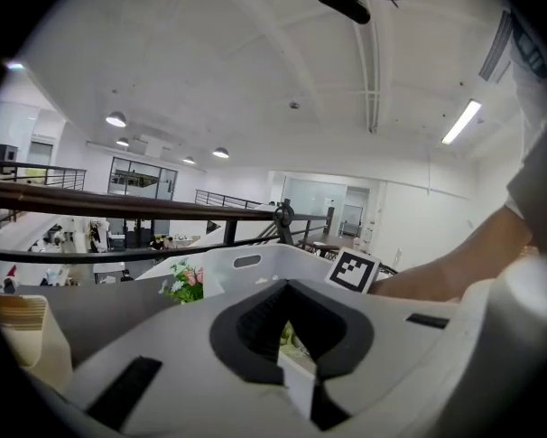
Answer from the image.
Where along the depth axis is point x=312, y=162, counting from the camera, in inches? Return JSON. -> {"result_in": 136.9}
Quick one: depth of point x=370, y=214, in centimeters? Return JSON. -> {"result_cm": 388.6}
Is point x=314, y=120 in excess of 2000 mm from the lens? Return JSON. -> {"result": true}
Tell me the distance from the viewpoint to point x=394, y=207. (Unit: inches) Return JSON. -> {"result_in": 97.1}
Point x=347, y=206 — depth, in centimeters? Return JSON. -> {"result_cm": 516.6}
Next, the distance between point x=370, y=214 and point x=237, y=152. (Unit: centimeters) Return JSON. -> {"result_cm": 536.1}
